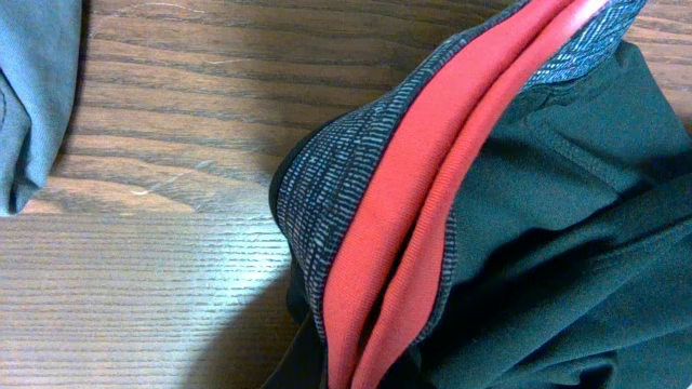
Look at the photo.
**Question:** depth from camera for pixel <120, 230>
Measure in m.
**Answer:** Pixel <120, 230> sits about 0.166 metres away.

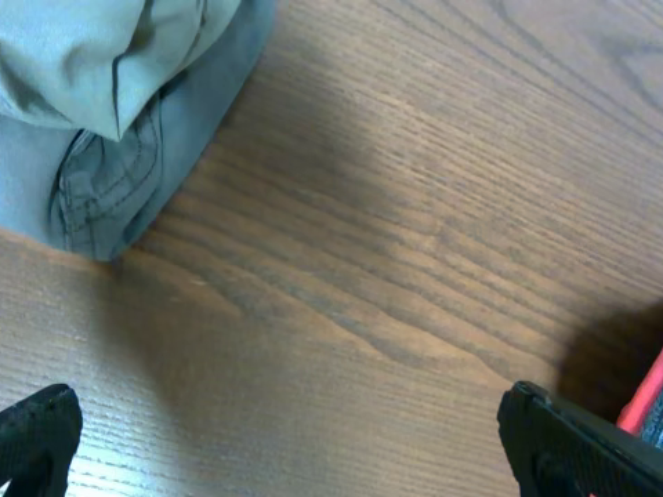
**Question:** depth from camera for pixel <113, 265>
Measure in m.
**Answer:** Pixel <113, 265> sits about 0.189 metres away.

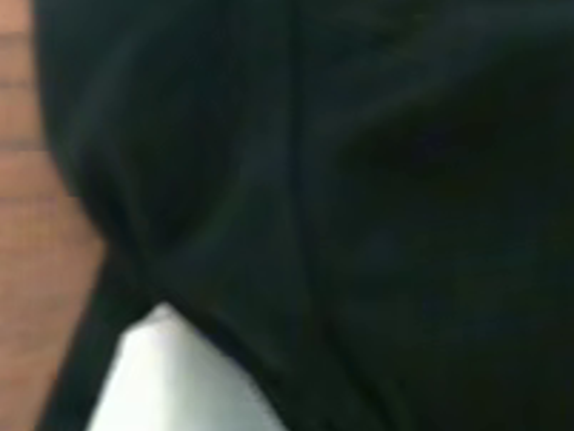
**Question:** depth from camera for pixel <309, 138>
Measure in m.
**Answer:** Pixel <309, 138> sits about 0.188 metres away.

